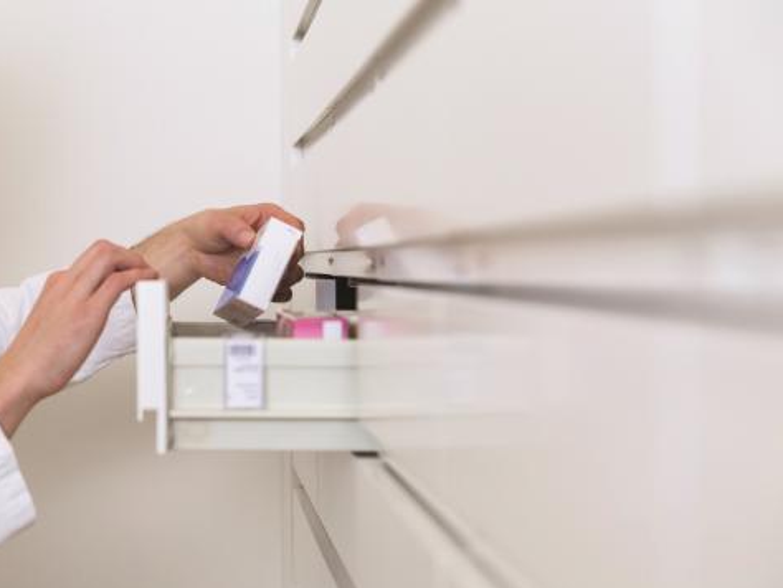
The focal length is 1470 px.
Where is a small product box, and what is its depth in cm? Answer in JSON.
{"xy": [258, 273], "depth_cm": 140.1}
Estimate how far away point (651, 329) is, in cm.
77.8
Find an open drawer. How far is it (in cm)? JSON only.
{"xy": [271, 387], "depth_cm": 123.7}
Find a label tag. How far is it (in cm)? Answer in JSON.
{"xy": [245, 374], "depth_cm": 122.6}
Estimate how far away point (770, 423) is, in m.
0.74
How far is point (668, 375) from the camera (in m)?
0.77
